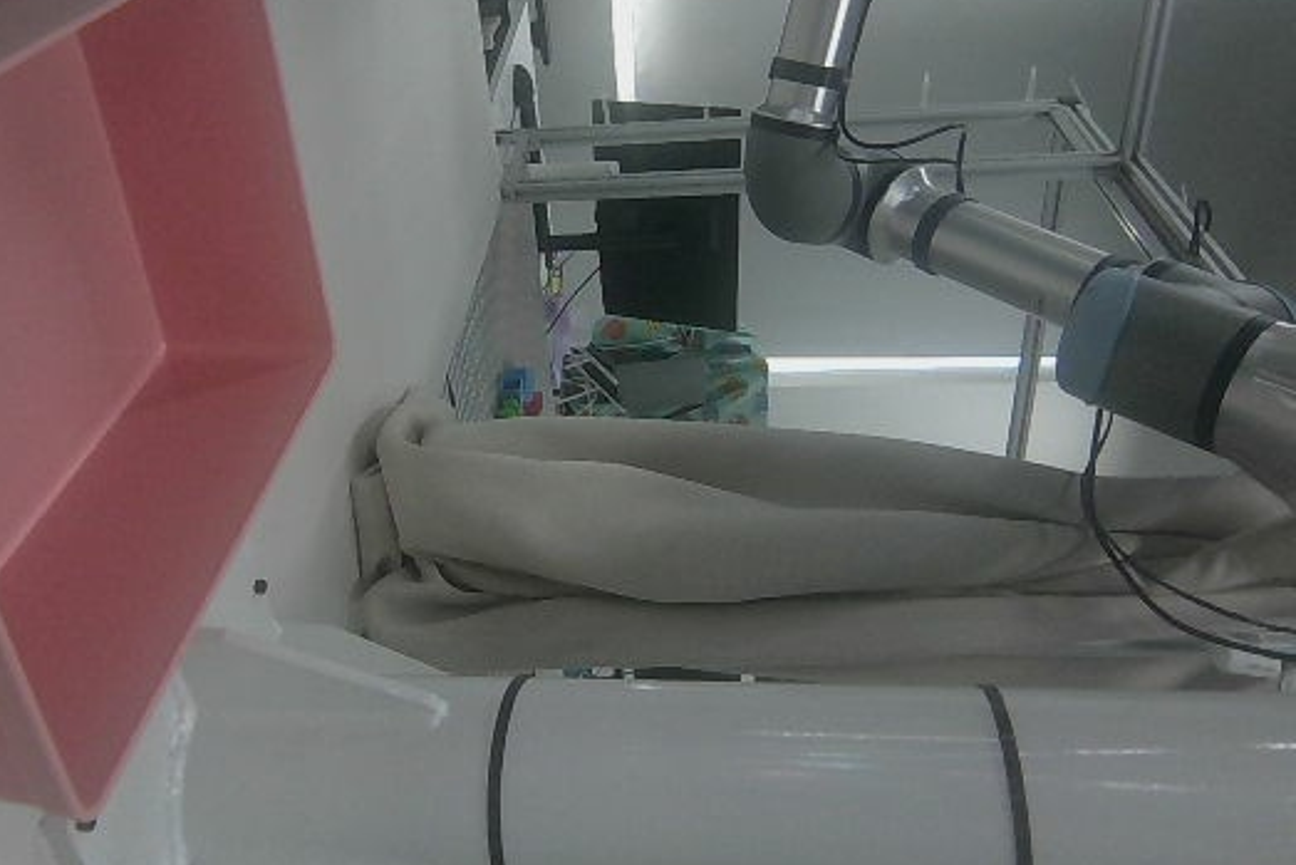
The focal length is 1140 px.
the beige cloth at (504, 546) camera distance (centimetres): 96.6
